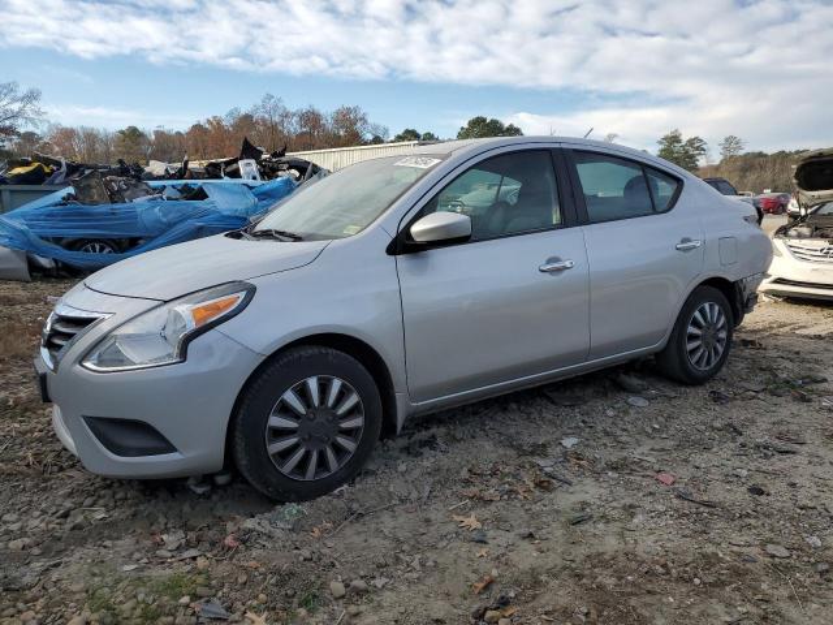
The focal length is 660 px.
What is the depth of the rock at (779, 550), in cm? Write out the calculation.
Edge pixels: (764, 549), (790, 552)
True size ~ 10.7 cm
Size in the image = sqrt((790 - 764)**2 + (552 - 549)**2) = 26 px
Distance = focal length * true size / size in the image = 660 * 10.7 / 26 = 271.6 cm
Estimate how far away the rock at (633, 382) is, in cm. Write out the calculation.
Edge pixels: (614, 378), (647, 389)
True size ~ 24.6 cm
Size in the image = sqrt((647 - 614)**2 + (389 - 378)**2) = 35 px
Distance = focal length * true size / size in the image = 660 * 24.6 / 35 = 463.9 cm
